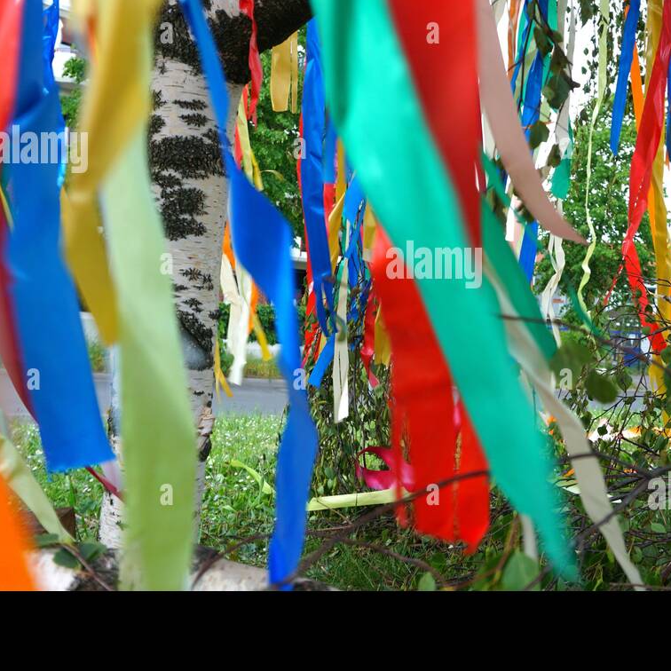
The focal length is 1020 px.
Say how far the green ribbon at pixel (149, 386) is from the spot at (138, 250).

9.1 centimeters

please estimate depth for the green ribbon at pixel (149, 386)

66.2 centimeters

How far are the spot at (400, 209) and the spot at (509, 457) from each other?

17.6 centimeters

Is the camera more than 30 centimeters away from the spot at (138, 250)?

yes

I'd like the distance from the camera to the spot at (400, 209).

65.9 centimeters

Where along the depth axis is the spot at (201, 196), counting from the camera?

140.6 centimeters

